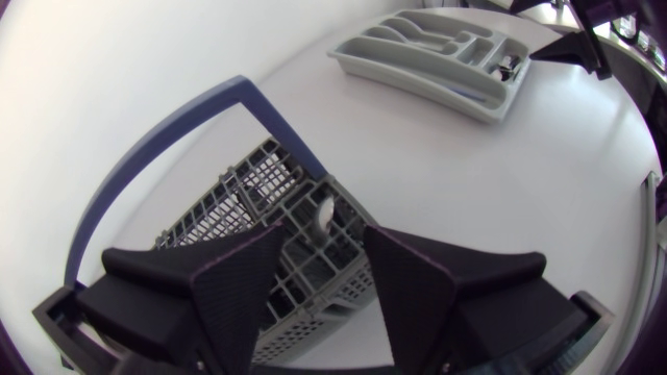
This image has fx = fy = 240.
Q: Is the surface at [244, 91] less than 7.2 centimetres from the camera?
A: No
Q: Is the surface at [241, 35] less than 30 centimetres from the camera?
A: No
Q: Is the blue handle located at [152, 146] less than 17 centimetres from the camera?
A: Yes
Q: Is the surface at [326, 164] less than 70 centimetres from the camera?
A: Yes
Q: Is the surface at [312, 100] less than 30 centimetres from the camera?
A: No
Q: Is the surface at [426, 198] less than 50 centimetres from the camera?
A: Yes
